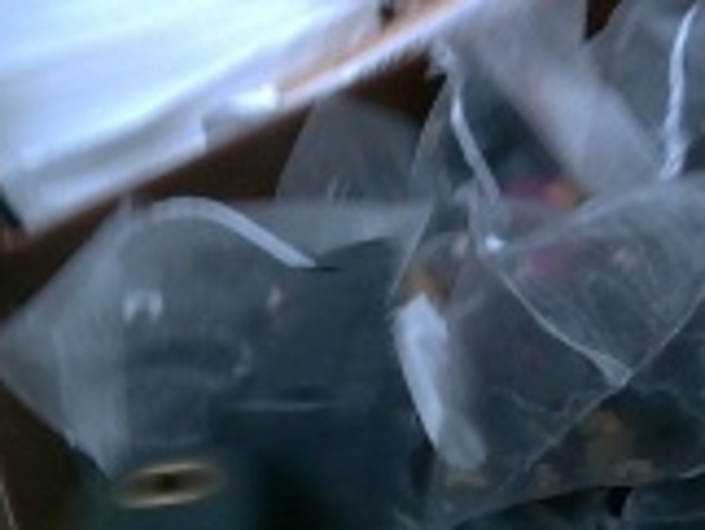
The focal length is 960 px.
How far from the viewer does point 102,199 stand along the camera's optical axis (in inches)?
5.49

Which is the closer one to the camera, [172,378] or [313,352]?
[313,352]

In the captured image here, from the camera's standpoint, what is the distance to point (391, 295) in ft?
0.31

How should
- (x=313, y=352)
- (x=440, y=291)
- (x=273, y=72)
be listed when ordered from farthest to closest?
(x=273, y=72)
(x=440, y=291)
(x=313, y=352)

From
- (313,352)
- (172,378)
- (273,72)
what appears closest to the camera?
(313,352)

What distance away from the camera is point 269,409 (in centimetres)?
7.5

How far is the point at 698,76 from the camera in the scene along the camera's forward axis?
12.7 centimetres

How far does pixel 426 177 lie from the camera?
138 millimetres

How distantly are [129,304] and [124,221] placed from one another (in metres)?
0.01

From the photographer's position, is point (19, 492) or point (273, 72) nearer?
point (19, 492)

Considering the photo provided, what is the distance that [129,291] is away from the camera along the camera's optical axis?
130 mm

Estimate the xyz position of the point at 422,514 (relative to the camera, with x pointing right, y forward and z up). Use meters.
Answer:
(0.008, 0.106, -0.028)

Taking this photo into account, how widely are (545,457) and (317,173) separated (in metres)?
0.06

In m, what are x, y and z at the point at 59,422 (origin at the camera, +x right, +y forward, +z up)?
(-0.034, 0.120, -0.019)

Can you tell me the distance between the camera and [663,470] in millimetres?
105

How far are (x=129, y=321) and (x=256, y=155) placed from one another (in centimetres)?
3.1

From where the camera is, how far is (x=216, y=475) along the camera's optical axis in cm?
7.1

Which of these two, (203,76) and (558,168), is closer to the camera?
(558,168)

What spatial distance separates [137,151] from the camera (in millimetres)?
145

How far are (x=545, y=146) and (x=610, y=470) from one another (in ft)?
0.15

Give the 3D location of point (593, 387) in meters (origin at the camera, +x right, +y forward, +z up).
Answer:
(0.028, 0.108, -0.014)

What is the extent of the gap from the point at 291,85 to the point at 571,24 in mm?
43
